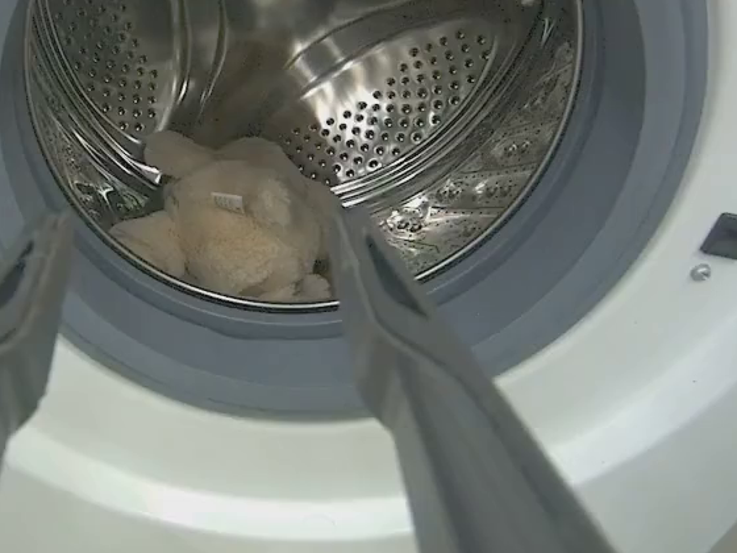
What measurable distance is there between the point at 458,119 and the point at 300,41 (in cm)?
19.1

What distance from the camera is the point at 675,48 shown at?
0.283 m

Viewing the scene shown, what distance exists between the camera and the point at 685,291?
36.4 centimetres

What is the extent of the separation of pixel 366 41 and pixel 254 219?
26.7cm

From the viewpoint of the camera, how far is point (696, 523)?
1.445ft

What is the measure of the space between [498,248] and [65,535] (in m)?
0.318

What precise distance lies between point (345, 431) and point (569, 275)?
0.496 ft

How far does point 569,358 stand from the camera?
383 millimetres

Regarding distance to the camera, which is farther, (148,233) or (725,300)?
(148,233)

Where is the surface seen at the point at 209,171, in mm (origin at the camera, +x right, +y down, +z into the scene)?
(-136, -87, 531)

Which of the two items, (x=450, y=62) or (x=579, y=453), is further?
(x=450, y=62)

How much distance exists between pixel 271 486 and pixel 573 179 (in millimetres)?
249

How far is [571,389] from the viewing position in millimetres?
394

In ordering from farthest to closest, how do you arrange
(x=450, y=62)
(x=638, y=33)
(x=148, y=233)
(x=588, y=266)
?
1. (x=450, y=62)
2. (x=148, y=233)
3. (x=588, y=266)
4. (x=638, y=33)

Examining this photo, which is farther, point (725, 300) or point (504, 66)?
point (504, 66)

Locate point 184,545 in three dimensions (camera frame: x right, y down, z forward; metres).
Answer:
(-0.116, 0.169, 0.409)

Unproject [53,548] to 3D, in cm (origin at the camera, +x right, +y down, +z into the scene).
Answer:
(-20.1, 17.7, 40.0)

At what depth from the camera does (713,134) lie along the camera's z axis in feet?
1.036

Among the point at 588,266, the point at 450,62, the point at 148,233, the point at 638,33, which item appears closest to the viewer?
the point at 638,33

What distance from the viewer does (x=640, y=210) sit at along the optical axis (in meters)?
0.328

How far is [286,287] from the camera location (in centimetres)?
53.9

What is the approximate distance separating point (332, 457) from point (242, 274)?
0.574 ft

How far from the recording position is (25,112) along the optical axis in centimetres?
28.7
